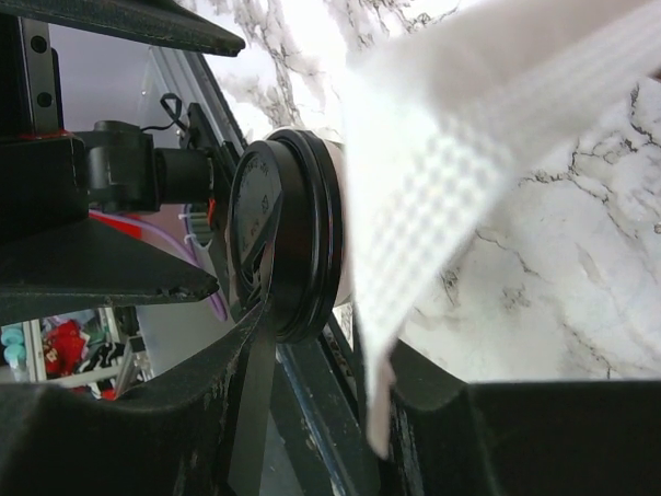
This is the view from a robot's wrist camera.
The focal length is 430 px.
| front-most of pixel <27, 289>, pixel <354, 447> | pixel <27, 289> |
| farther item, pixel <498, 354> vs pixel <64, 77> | pixel <64, 77> |
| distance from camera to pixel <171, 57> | 590 mm |
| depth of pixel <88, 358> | 1928 mm |
